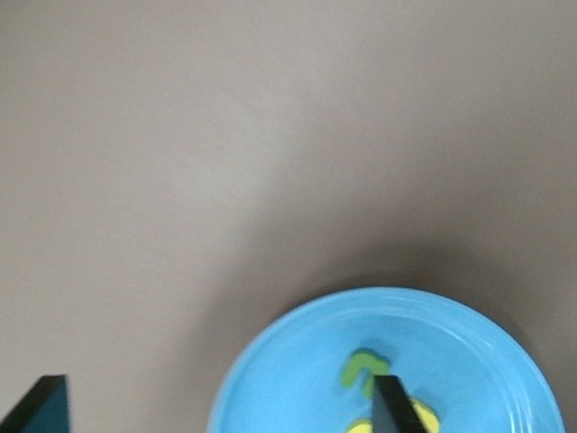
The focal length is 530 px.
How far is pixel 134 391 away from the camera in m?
0.333

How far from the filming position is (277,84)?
31.1 cm

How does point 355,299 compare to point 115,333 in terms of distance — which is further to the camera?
point 115,333

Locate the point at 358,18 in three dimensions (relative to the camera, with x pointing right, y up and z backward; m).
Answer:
(0.041, 0.116, -0.306)

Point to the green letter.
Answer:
[364,369]

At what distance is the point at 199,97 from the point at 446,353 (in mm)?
208

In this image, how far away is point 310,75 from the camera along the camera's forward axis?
1.017ft

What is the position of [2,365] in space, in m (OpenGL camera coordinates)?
(-0.185, -0.096, -0.334)

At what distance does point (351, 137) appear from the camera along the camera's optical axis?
12.33 inches

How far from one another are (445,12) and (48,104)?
24.5 centimetres

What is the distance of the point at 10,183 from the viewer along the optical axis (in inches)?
12.66

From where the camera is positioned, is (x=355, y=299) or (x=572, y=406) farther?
(x=572, y=406)

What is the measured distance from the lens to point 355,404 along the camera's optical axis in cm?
32.3

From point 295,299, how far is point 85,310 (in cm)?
13.2

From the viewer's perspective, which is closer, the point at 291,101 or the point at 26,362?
the point at 291,101

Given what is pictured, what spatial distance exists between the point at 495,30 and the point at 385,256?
14.5 cm

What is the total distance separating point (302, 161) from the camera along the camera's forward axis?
315mm

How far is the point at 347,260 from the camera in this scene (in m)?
0.320
